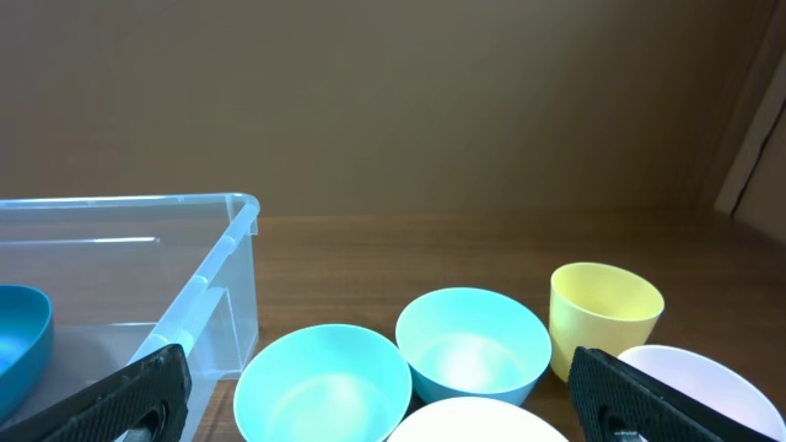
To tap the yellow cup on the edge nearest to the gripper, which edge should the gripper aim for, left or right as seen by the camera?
left
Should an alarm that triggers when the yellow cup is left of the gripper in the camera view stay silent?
yes
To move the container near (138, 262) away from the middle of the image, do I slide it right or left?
left
